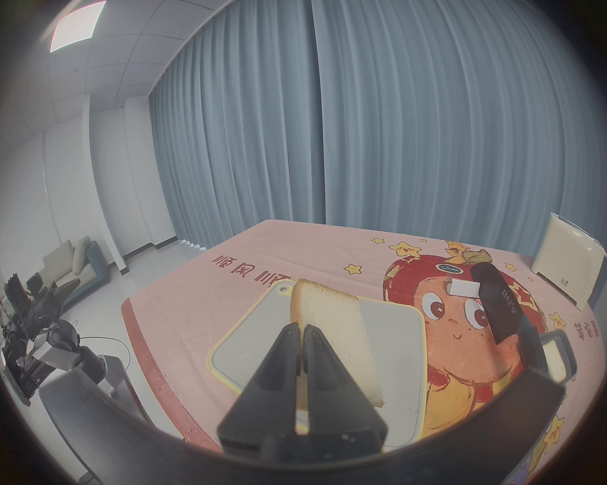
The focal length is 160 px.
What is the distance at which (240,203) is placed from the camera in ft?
4.687

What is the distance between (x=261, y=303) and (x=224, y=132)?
5.095 ft

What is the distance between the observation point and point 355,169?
2.806 ft

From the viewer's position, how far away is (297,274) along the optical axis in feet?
1.070

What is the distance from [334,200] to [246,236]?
0.627 metres

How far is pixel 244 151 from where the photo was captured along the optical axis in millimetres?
1141

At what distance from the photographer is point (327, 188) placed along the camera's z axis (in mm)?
947

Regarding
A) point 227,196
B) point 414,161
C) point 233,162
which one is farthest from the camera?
point 227,196

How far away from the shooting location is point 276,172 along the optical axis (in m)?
1.129

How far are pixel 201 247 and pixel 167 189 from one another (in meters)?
1.211

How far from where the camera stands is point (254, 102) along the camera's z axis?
0.943 m

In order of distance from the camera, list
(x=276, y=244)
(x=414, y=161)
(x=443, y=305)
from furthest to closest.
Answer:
(x=414, y=161)
(x=276, y=244)
(x=443, y=305)

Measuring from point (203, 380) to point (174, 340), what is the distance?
0.300 feet

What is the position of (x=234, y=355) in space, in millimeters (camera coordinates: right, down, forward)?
(-88, 141, 174)

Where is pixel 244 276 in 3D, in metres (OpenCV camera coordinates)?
(-0.125, 0.069, 0.334)

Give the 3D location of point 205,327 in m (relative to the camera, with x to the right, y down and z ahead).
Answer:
(-0.151, 0.130, 0.215)

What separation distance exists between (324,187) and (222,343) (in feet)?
3.202

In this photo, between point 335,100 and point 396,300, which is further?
point 335,100

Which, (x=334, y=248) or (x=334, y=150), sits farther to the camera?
(x=334, y=150)

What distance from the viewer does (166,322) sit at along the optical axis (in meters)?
0.216

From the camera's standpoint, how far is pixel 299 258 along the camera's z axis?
14.99 inches

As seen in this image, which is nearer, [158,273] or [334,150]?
[334,150]

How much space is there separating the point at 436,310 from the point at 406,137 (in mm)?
837
